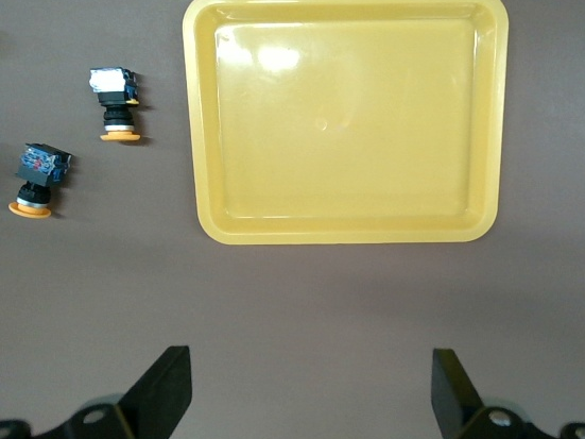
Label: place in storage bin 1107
**Question:** Looking at the wrist camera feed, what's the up/down separation between the yellow tray @ <346, 116> and the gripper's pointing line?
**Answer:** That's 12.7 cm up, gripper frame.

**Question:** How far ahead of the fingertips is the yellow tray @ <346, 116>, measured along the gripper's pointing direction?
**Answer:** The yellow tray @ <346, 116>: 31.6 cm.

**Question:** With respect to the gripper, is the yellow tray @ <346, 116> located on the left or on the right?
**Answer:** Easy: right.

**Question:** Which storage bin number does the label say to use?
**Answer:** Bin 1107

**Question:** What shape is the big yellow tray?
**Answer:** Rectangle with rounded corners

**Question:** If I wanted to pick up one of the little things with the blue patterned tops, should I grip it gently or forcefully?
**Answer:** Gently

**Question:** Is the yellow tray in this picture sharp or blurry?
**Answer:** Sharp

